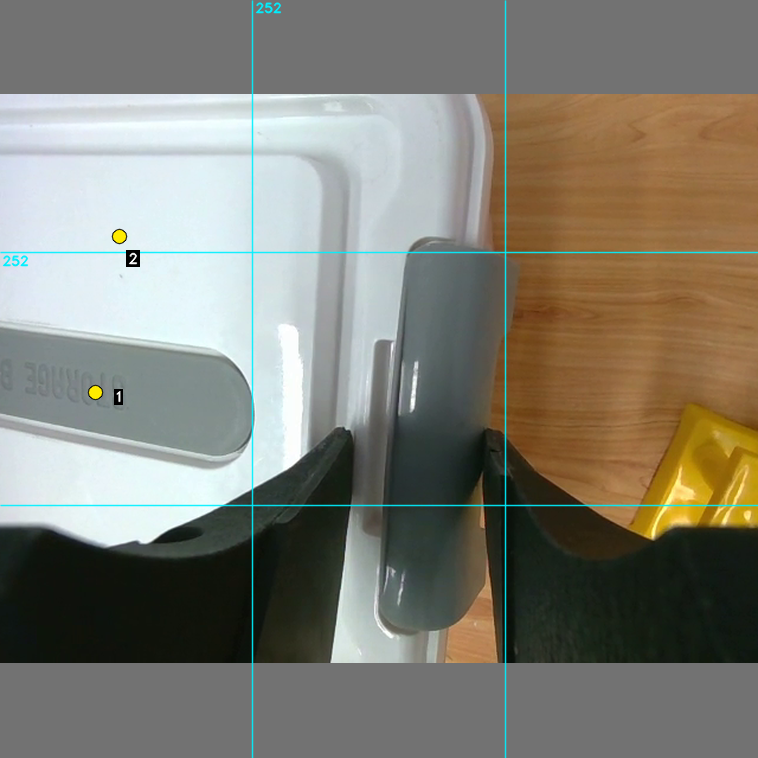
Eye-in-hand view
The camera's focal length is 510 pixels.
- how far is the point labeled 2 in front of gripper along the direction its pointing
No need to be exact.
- ~5 centimetres
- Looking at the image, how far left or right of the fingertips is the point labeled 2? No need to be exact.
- 9 centimetres left
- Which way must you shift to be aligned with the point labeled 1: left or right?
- left
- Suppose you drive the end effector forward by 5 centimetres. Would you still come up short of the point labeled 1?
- no
